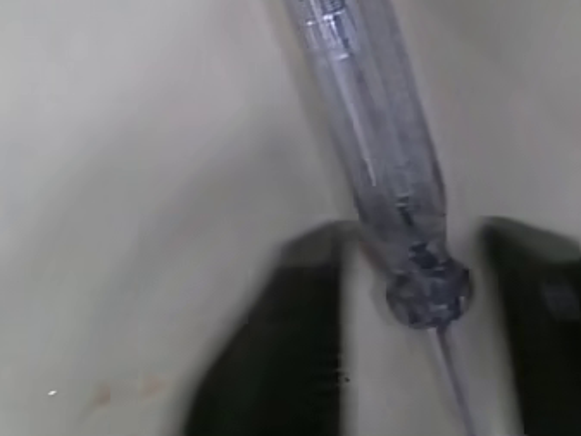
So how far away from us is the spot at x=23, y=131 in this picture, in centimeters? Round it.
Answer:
10
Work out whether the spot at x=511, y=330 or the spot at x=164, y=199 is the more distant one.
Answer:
spot at x=164, y=199
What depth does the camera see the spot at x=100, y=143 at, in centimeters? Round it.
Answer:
10
